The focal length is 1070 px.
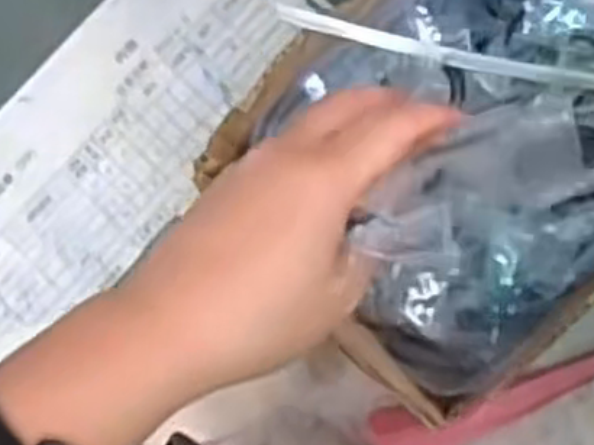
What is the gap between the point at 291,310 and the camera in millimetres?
358

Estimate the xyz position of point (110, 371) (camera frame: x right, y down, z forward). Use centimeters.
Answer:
(-5.9, 4.7, 34.2)

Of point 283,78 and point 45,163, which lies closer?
point 283,78

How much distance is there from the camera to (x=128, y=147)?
1.785 ft

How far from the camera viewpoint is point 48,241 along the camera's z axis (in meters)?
0.546

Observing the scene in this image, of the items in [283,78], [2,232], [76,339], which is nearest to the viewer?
[76,339]

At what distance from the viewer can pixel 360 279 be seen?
0.372m

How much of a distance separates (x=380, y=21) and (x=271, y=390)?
188 mm

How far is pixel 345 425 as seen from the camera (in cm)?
51.8

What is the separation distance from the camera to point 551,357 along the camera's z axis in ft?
1.633

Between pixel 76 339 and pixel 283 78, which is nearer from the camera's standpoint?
pixel 76 339

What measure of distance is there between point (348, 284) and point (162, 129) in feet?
0.677

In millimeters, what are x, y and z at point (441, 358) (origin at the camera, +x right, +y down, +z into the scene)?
(67, 63, 492)

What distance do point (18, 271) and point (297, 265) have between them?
0.234 meters

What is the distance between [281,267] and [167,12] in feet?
0.770

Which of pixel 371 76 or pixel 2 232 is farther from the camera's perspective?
pixel 2 232

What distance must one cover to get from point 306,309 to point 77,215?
22.1cm

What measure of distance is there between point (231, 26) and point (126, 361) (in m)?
0.248

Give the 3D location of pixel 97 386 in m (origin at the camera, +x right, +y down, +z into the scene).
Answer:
(-0.063, 0.052, 0.339)

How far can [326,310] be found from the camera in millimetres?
363

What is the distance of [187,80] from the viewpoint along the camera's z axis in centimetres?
54.5

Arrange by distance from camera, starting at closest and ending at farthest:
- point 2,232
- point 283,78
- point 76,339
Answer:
point 76,339 < point 283,78 < point 2,232

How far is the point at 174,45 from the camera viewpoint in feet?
1.793
